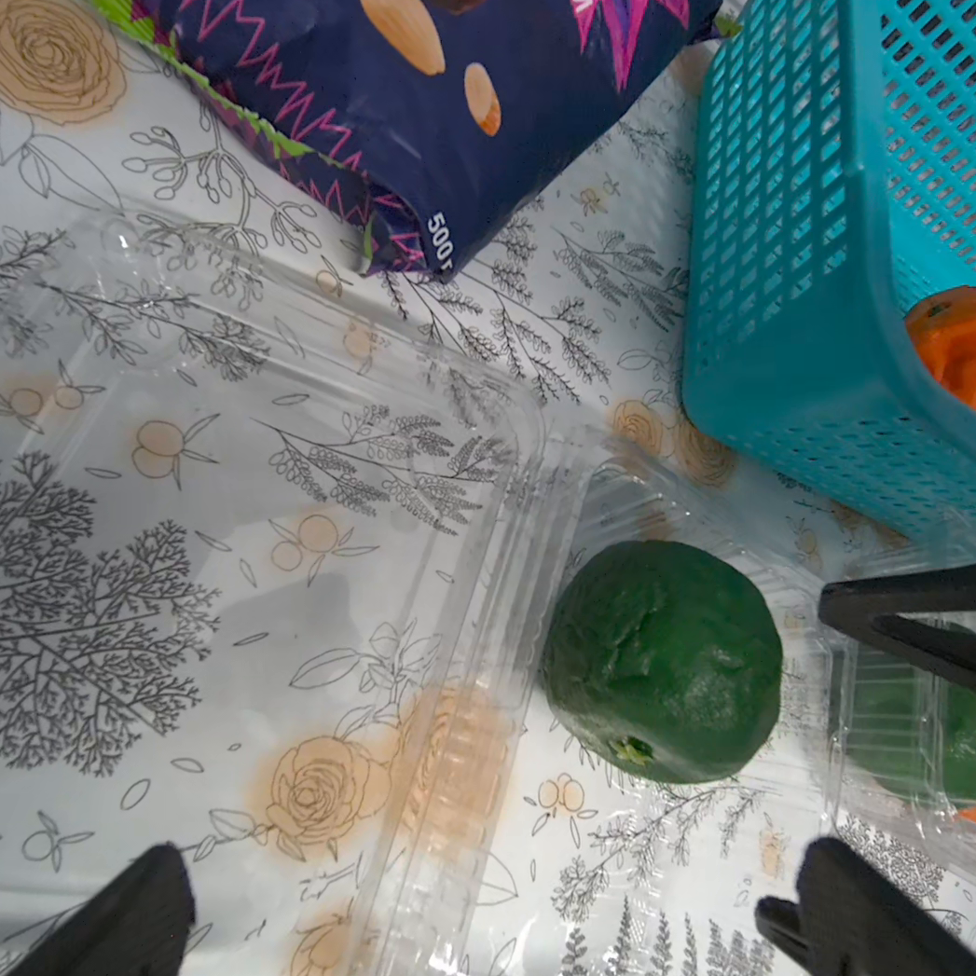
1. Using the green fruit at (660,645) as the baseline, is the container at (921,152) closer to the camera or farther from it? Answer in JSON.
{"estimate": "farther"}
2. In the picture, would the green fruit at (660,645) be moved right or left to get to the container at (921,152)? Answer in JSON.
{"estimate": "right"}
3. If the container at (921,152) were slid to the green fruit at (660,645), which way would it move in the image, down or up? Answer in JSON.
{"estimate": "down"}
